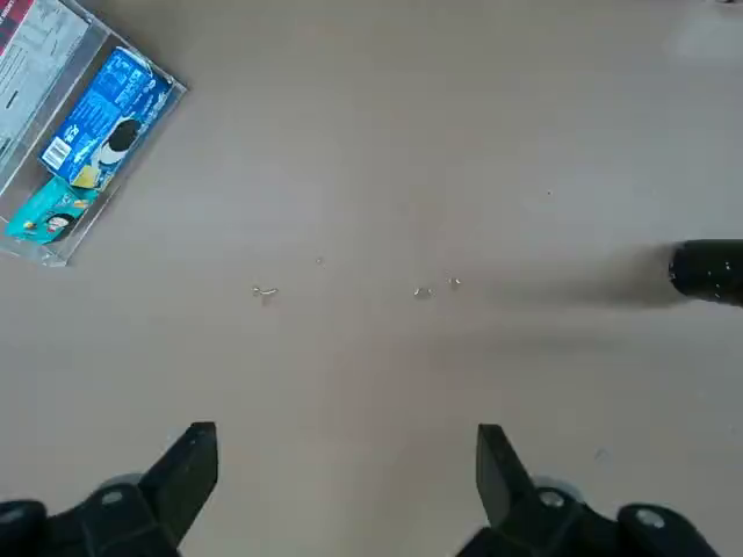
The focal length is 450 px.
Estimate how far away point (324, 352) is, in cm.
66.1
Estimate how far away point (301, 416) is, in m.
0.671
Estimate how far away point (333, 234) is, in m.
0.642
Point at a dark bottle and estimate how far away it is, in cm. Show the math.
Pixel: (708, 273)
Opposite edges: (705, 240), (705, 301)
Size in pixels = 301 - 240 = 61 px
Physical size ≈ 8.1 cm
Depth = focal length · physical size / size in pixels = 450 · 8.1 / 61 = 59.8 cm
